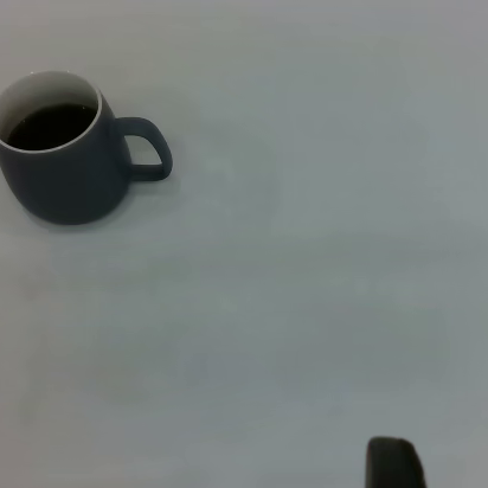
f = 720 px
**Question:** check: width of the cup at x=57, y=155 < 1.6 in? (Y/N)
**Answer:** N

**Question:** What's the distance to the cup at x=57, y=155 from the camera position in inches? Reply in plain English.
**Answer:** The depth is 20.0 in.

